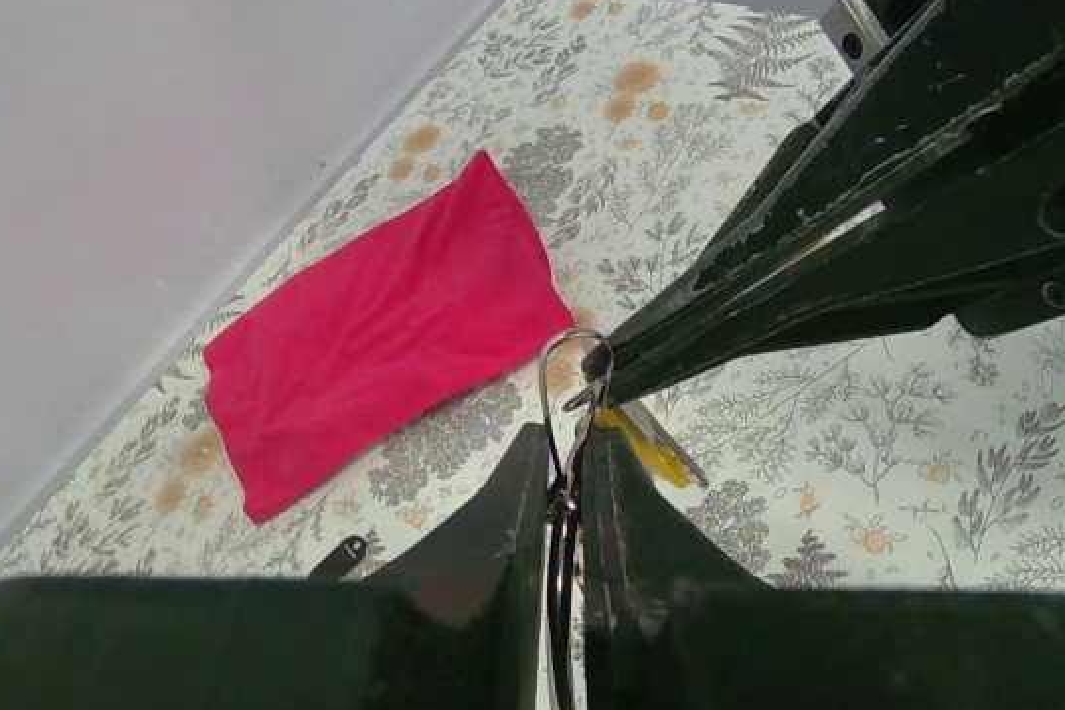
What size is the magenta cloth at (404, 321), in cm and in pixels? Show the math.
Real span ~ 29.7 cm
Endpoints: (224, 440), (538, 234)
Span in the image = sqrt((538 - 224)**2 + (440 - 234)**2) = 376 px
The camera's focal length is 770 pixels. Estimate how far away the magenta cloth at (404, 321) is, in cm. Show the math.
Distance from the camera = focal length * real span / span in the image = 770 * 29.7 / 376 = 60.8 cm
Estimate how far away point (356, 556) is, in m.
0.537
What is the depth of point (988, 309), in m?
0.157
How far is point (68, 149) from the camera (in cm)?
59.8
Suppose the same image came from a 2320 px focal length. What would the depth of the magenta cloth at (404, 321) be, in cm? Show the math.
Distance from the camera = focal length * real span / span in the image = 2320 * 29.7 / 376 = 183.3 cm
